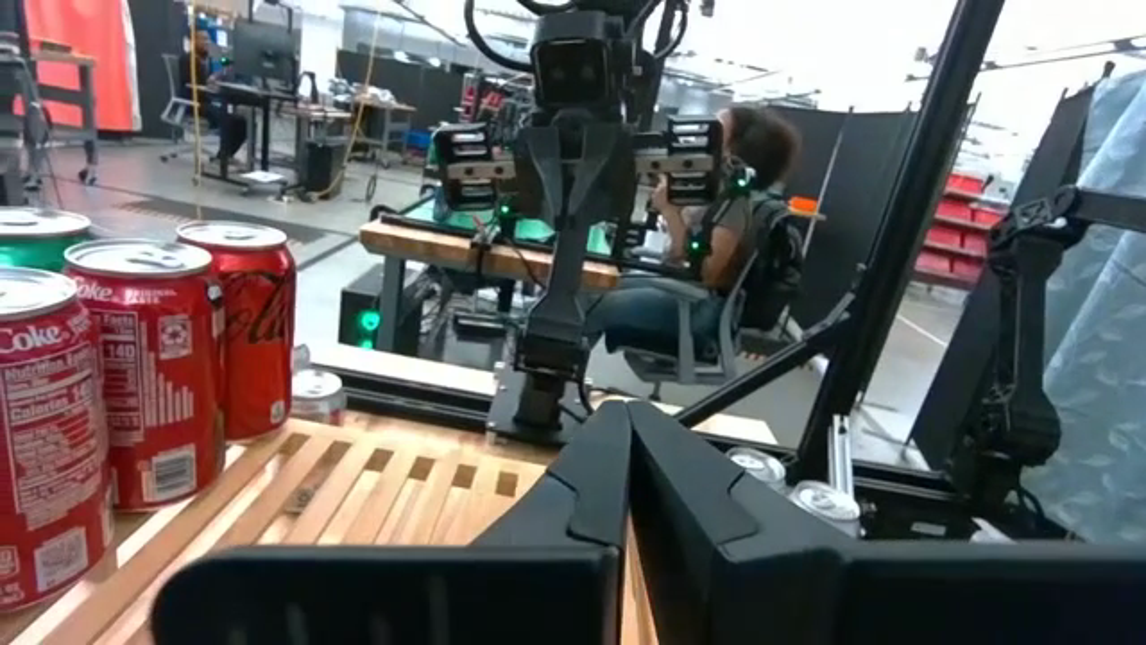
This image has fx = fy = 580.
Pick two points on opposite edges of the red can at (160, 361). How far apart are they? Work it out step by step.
Actual size ≈ 12.8 cm
Edges: (135, 241), (188, 495)
Size in pixels = √((188 − 135)² + (495 − 241)²) = 259 px
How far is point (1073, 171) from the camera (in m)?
1.98
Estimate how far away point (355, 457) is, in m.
0.36
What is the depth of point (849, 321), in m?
0.71
